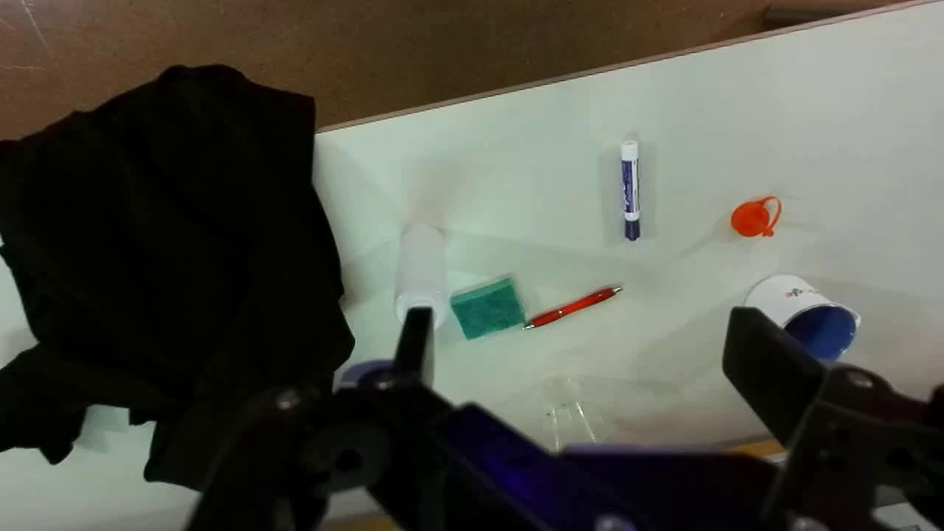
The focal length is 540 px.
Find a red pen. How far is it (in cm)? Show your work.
Pixel: (571, 307)
Edges: (524, 327), (621, 287)
Size in the image = √((621 - 524)² + (327 - 287)²) = 105 px
Physical size ≈ 13.5 cm
Distance from the camera = focal length · physical size / size in the image = 540 · 13.5 / 105 = 69.4 cm
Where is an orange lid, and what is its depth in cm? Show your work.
Pixel: (751, 220)
Edges: (755, 199), (755, 237)
Size in the image = 237 - 199 = 38 px
Physical size ≈ 4.5 cm
Distance from the camera = focal length · physical size / size in the image = 540 · 4.5 / 38 = 63.9 cm
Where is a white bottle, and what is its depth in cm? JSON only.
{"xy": [421, 266], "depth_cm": 56.1}
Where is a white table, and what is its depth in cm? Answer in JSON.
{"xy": [509, 176], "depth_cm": 62.4}
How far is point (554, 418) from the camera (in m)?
0.792
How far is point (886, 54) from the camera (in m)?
0.585
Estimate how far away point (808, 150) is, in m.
0.626
